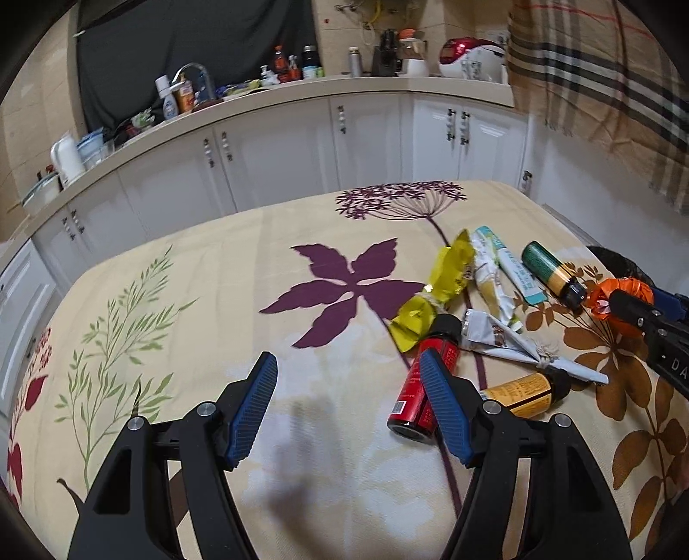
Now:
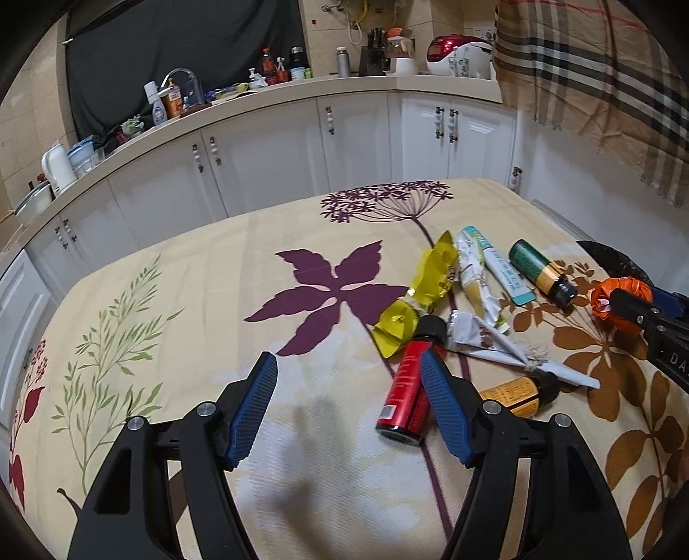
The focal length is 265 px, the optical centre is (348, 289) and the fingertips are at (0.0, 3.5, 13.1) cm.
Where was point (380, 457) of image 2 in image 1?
[394, 451]
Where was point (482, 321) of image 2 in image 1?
[496, 319]
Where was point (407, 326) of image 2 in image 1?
[424, 321]
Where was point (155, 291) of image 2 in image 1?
[166, 282]
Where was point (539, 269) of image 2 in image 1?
[550, 270]
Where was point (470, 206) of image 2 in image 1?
[482, 208]
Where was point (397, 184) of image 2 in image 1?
[411, 183]
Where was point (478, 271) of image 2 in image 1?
[493, 269]
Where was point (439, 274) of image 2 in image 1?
[456, 271]
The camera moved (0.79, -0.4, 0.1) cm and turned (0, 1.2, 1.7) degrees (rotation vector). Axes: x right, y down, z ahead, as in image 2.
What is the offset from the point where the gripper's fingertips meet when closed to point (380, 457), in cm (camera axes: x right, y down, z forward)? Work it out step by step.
Same point in image 1: (394, 451)
Lens distortion: too large to triangulate
Depth by eye ≈ 11.2 cm
Right of the camera ≈ 1.6 cm
Down from the camera ≈ 8.4 cm
From the fingertips = (right, down, depth) − fingertips = (1.6, 8.4, 11.2) − (0.0, 3.5, 13.1) = (1.6, 4.9, -1.9) cm
Between the fingers? no
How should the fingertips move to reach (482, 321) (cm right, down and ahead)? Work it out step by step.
Same point in image 1: (496, 319)
Lens distortion: too large to triangulate
Depth by eye ≈ 13.9 cm
Right of the camera ≈ 7.8 cm
Down from the camera ≈ 1.9 cm
From the fingertips = (right, down, depth) − fingertips = (7.8, 1.9, 13.9) − (0.0, 3.5, 13.1) = (7.8, -1.6, 0.8) cm
Between the fingers? no
